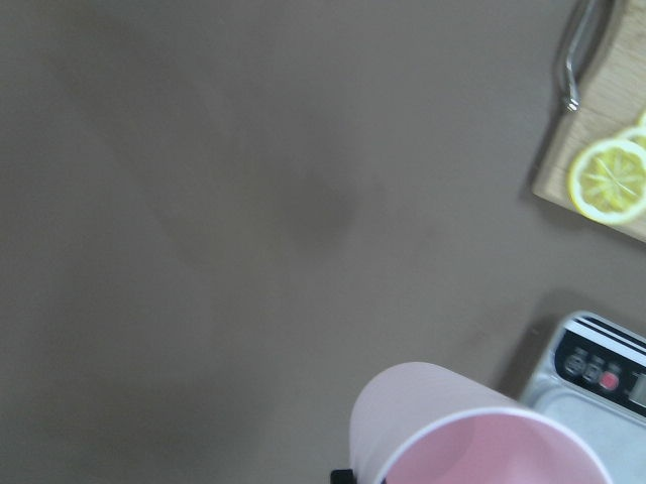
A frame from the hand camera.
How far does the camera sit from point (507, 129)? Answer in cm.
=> ~33.2 centimetres
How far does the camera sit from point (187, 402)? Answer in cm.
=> ~32.6 centimetres
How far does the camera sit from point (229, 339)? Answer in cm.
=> ~32.5 centimetres
